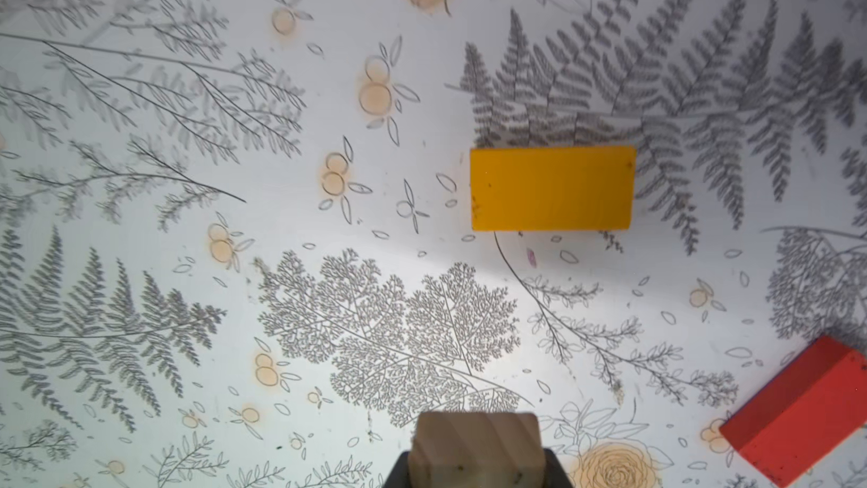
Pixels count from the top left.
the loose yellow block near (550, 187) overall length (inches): 2.4
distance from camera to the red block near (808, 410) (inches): 5.9
